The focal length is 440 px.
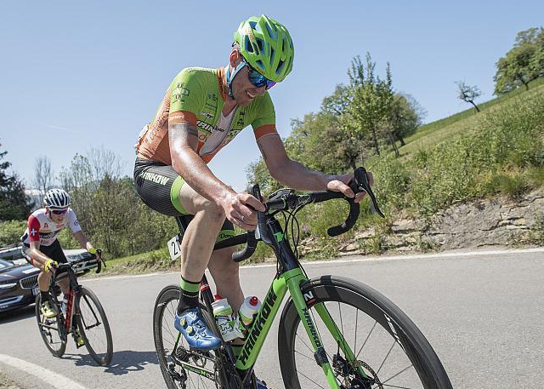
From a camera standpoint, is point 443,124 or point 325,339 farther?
point 443,124

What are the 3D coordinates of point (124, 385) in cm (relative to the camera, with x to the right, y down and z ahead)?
(-139, 179, 418)

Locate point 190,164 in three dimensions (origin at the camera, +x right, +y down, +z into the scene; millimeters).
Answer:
(-408, -150, 2234)

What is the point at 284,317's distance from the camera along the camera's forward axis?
2253mm

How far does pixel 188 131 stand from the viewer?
2497mm

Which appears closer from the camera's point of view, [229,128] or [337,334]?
[337,334]

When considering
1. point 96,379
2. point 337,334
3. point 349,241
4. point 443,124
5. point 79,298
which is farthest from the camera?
point 443,124

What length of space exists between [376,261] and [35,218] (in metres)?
5.02

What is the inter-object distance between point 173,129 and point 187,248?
67 centimetres

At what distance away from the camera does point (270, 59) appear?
2.44m

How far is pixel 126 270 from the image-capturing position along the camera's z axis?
41.8ft

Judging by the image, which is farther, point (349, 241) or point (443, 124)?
point (443, 124)

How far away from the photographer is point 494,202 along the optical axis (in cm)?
675

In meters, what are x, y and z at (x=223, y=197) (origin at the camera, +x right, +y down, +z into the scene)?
(-0.22, 0.01, 1.96)

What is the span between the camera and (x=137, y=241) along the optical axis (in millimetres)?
27356

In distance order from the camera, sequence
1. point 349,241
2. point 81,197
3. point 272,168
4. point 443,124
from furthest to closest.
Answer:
point 443,124 → point 81,197 → point 349,241 → point 272,168

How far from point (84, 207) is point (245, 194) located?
92.1 feet

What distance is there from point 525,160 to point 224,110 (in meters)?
6.05

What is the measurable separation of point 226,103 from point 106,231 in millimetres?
26127

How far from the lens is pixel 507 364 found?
310cm

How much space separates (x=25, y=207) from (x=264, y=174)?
103ft

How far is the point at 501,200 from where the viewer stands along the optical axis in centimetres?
670

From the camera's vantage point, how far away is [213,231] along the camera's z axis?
7.67 feet
